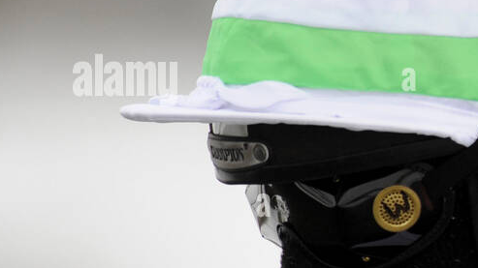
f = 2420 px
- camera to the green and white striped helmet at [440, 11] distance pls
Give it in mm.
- 1363 millimeters
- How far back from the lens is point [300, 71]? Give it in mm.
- 1360 millimeters
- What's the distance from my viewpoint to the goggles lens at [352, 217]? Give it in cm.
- 140.2 centimeters
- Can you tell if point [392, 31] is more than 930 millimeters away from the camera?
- yes
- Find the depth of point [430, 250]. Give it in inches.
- 56.4 inches
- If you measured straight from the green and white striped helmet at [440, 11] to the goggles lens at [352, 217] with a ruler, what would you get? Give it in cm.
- 13.3 centimeters
